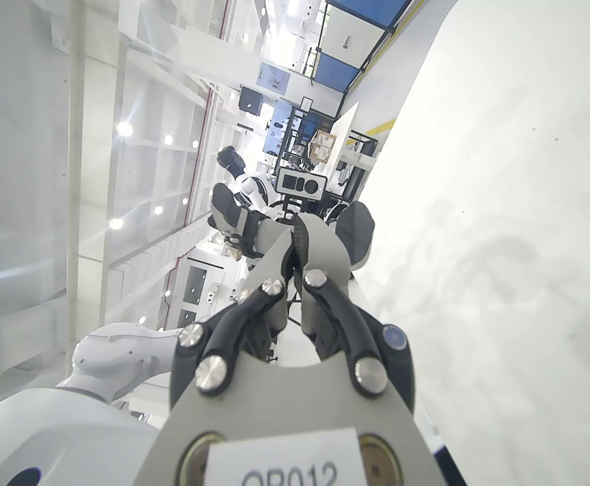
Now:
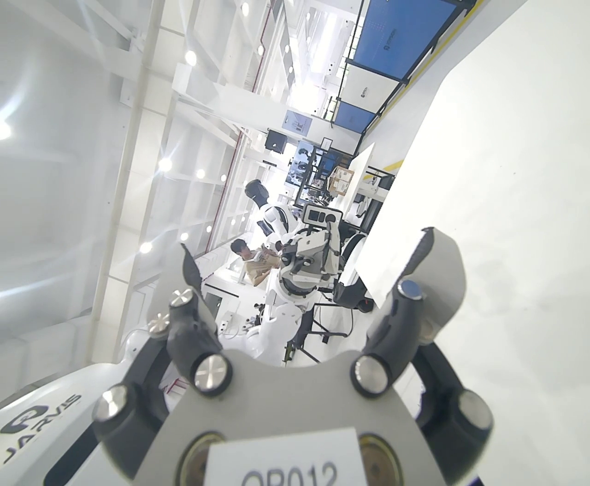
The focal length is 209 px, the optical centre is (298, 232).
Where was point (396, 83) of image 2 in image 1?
[382, 31]
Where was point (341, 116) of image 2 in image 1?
[322, 71]
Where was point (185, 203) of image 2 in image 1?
[154, 174]
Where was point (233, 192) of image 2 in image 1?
[207, 160]
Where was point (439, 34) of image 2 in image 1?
out of view
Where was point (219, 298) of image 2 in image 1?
[204, 271]
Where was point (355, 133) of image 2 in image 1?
[336, 91]
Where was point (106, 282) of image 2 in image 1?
[77, 262]
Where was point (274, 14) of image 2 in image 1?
out of view
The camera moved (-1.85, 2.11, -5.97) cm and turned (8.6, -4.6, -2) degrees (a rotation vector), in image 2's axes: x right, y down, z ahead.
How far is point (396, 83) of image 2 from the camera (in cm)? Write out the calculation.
In image 1: (382, 31)
Lens distortion: small
Without the rotation = (382, 31) rotated by (-8.6, 4.6, 2) degrees = (397, 82)
Shift in x = 397 - 396 = 1 px, too small to triangulate
Depth by eye: about 342.4 cm
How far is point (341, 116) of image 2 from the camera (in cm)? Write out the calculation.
In image 1: (322, 71)
Lens distortion: small
Without the rotation = (322, 71) rotated by (-8.6, 4.6, 2) degrees = (341, 116)
Shift in x = 341 - 341 = 0 px, too small to triangulate
Depth by eye: about 501.9 cm
